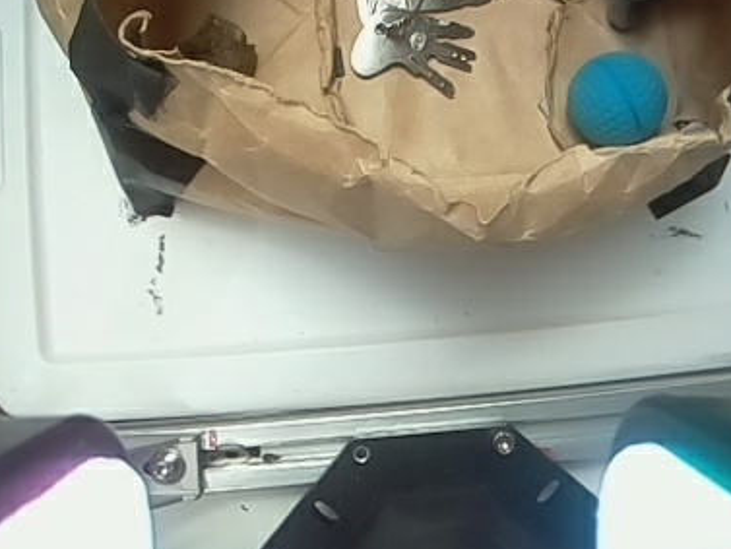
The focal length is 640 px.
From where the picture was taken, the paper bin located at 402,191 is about 161 millimetres away.
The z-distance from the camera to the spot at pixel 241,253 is 288 millimetres.
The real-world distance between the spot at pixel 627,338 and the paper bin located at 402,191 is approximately 172 millimetres.
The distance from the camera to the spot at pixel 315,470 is 288 millimetres.
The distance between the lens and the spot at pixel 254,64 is 283 millimetres.
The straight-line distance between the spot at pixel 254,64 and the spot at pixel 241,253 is 86 millimetres.
